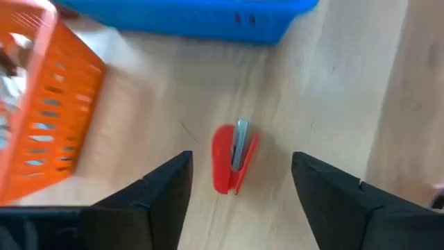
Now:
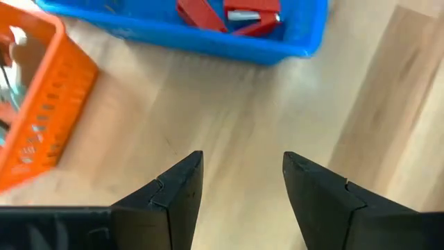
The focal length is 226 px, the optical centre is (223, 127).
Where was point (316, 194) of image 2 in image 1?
on the gripper
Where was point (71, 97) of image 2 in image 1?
[77, 92]
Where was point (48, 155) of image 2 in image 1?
[61, 158]
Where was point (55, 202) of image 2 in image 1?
hidden
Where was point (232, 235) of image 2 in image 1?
[271, 231]
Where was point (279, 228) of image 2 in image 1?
hidden
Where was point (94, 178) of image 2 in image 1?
[112, 181]
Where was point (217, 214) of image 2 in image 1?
[250, 208]
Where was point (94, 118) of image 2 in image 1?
[105, 116]
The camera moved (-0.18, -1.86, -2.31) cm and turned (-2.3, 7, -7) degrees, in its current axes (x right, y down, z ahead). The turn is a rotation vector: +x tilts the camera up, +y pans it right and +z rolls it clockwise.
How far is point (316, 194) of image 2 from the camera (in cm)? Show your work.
Match in image 1: it moves with the camera, so can't triangulate
Estimated depth ≈ 7.6 cm
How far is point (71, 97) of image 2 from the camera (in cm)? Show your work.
Match in image 1: (77, 92)
Lens distortion: small
Without the rotation = (77, 92) rotated by (2.3, -7, 7) degrees = (39, 58)
Disparity in y = 58 − 97 = -39 px
Pixels from centre = 58 − 127 = -69 px
Depth = (focal length × move down − pixels from centre × move ahead) / disparity = (226 × (-1.86) − (-69) × (-2.31)) / (-39) = (-420.36 − 159.39) / (-39) = -579.75 / (-39) = 14.9 cm
